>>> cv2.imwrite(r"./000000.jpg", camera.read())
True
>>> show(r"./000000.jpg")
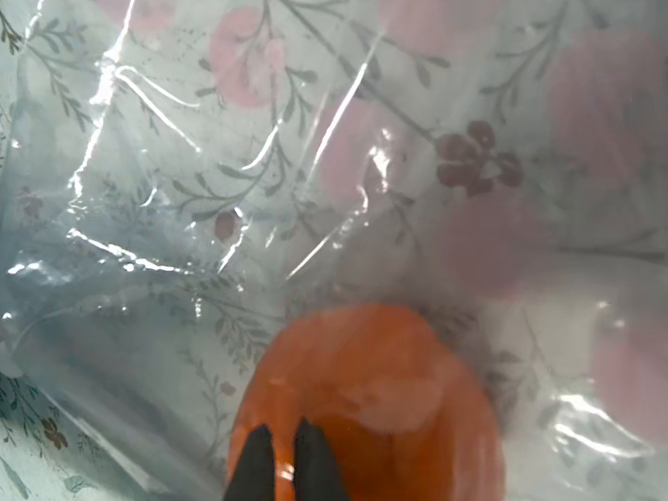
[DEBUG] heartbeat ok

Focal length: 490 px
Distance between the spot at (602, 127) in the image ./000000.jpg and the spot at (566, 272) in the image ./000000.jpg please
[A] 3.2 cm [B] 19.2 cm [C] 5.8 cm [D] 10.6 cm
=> [A] 3.2 cm
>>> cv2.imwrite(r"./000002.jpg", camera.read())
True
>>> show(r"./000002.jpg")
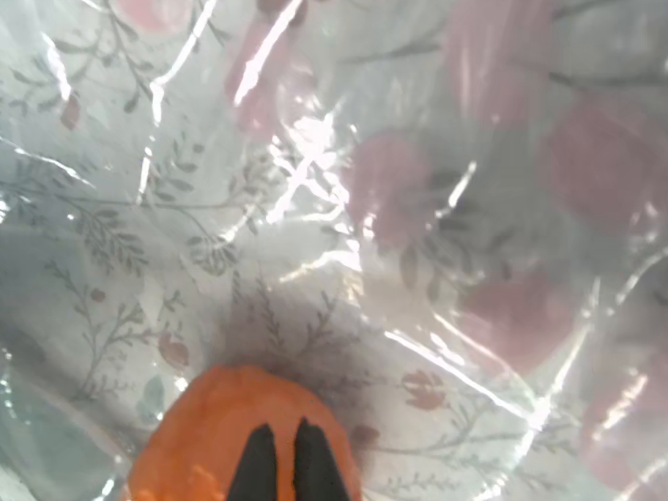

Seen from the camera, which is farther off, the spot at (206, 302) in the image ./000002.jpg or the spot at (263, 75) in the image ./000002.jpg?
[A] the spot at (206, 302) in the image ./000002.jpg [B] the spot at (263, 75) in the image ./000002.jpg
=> [A] the spot at (206, 302) in the image ./000002.jpg
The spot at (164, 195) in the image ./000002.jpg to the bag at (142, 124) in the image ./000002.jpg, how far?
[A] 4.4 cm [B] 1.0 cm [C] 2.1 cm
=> [C] 2.1 cm
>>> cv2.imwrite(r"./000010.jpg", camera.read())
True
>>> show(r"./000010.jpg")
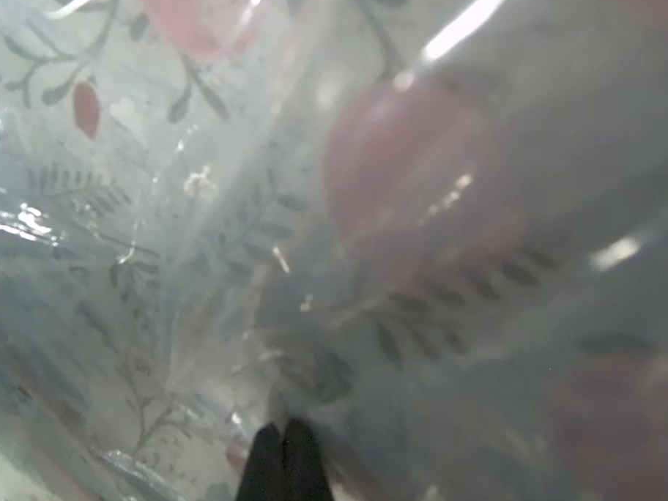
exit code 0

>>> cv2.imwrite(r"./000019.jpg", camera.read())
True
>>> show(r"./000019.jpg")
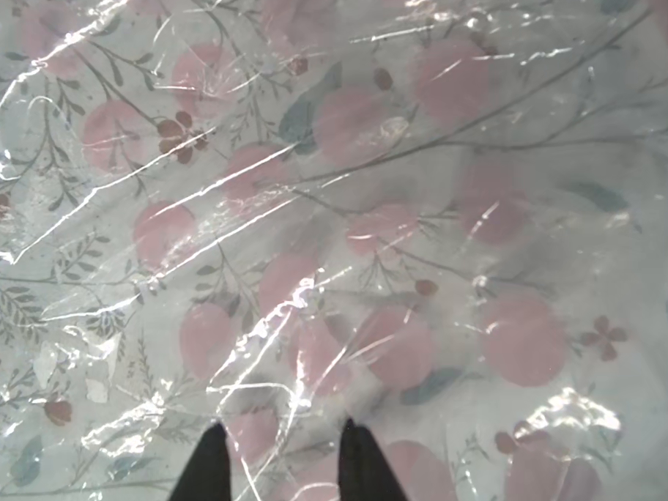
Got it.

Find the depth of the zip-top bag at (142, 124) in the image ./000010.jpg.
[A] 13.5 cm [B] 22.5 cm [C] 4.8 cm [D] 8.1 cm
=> [D] 8.1 cm
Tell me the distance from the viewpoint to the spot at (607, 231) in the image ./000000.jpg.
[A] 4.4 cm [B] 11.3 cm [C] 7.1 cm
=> [B] 11.3 cm
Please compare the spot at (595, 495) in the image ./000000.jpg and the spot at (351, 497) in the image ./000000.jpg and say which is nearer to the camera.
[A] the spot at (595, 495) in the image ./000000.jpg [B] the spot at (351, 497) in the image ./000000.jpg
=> [B] the spot at (351, 497) in the image ./000000.jpg
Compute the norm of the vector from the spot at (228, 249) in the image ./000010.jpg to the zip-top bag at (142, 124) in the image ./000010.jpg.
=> 2.5 cm
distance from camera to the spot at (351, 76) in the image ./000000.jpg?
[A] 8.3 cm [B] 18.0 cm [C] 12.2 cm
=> [C] 12.2 cm
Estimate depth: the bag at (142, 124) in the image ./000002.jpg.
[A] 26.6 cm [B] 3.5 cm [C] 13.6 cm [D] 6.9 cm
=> [C] 13.6 cm
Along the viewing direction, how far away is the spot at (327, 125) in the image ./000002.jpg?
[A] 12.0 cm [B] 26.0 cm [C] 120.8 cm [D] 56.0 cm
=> [A] 12.0 cm
